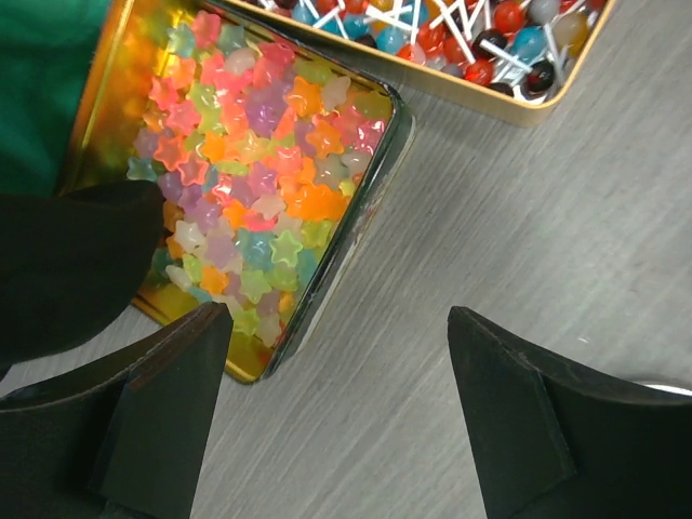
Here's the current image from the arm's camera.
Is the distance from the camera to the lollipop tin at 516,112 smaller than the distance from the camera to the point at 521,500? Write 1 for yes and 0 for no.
0
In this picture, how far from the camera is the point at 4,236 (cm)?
about 16.4 centimetres
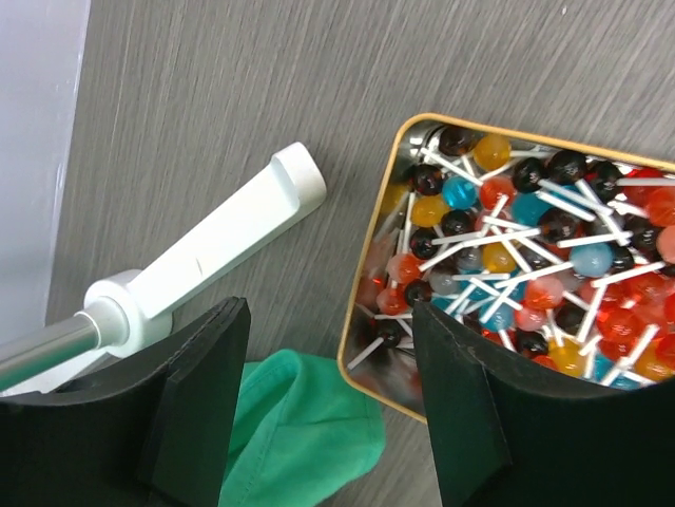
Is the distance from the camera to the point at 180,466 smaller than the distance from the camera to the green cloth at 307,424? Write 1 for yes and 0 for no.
1
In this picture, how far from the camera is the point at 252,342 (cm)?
about 26.4 centimetres
